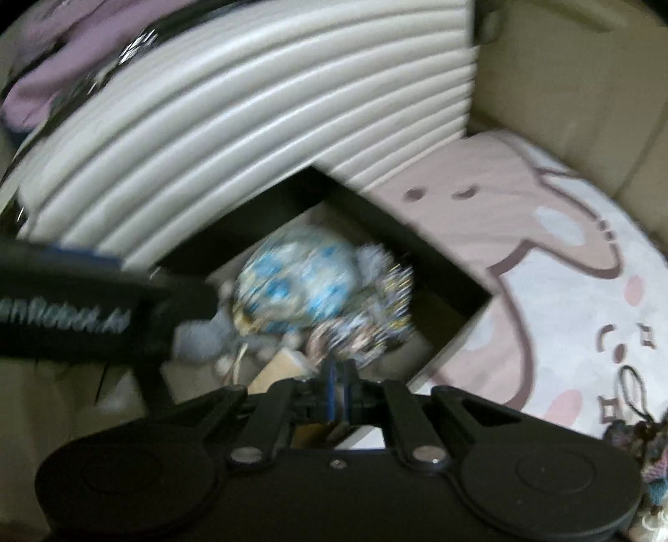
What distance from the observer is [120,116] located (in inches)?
4.64

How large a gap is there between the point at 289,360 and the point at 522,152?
14.55 inches

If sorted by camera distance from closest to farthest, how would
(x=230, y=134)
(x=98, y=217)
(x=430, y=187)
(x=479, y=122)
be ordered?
(x=98, y=217)
(x=230, y=134)
(x=430, y=187)
(x=479, y=122)

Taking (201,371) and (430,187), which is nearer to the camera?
(201,371)

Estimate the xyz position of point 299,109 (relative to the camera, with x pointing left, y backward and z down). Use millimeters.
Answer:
(29, -196, -130)

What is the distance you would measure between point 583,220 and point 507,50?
228 mm

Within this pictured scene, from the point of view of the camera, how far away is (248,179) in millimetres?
212

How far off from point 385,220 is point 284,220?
0.314 ft

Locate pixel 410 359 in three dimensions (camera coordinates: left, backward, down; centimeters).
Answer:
(-4.7, -20.2, 4.6)

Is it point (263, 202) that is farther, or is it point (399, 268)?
point (263, 202)

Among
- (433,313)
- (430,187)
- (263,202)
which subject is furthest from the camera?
(430,187)

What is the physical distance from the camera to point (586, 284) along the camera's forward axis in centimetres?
22.8

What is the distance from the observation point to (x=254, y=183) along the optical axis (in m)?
0.22

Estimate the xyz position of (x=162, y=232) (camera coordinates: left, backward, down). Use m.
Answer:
(0.125, -0.191, -0.041)

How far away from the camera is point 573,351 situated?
0.660 feet

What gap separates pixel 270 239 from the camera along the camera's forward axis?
25.3 cm

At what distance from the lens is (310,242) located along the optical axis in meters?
0.23

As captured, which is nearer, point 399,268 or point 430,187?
point 399,268

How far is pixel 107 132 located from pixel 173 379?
0.615 ft

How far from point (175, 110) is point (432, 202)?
0.790 ft

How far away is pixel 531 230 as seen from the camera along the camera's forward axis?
26.2 centimetres

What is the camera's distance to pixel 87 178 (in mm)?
125

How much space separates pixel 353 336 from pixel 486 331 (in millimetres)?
108
